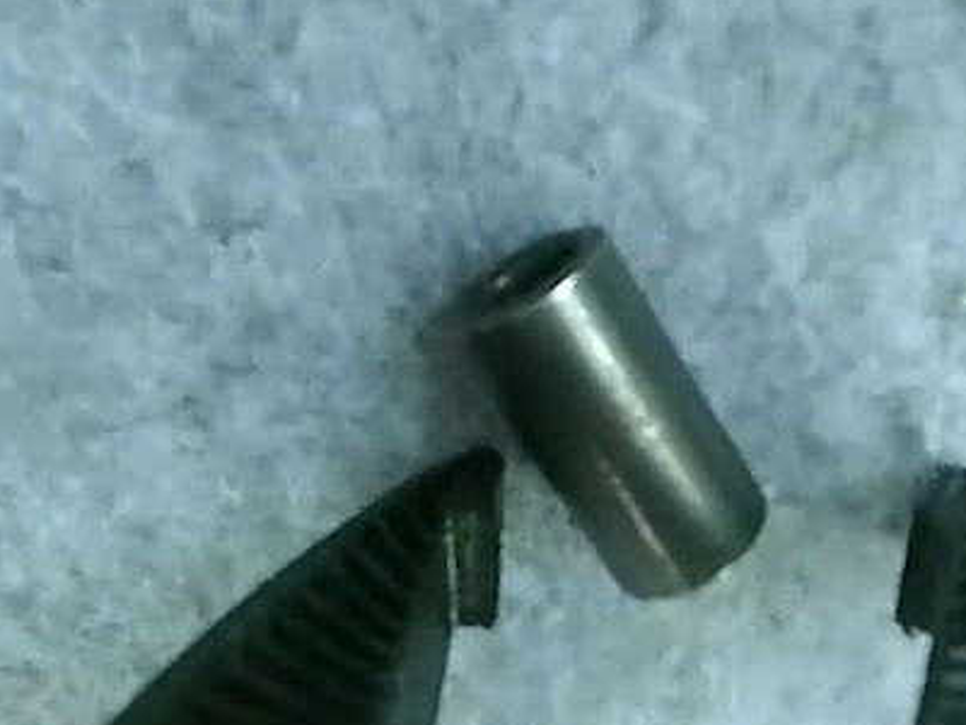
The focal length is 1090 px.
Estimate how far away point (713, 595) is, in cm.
12.4
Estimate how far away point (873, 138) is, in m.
0.106
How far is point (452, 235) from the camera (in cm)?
10.9
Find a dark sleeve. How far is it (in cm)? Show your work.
Position in the image: (619, 409)
Opposite edges: (512, 252), (709, 579)
Size in the image = √((709 - 512)² + (579 - 252)²) = 382 px
Actual size ≈ 3.7 cm
Depth = focal length × actual size / size in the image = 1090 × 3.7 / 382 = 10.6 cm
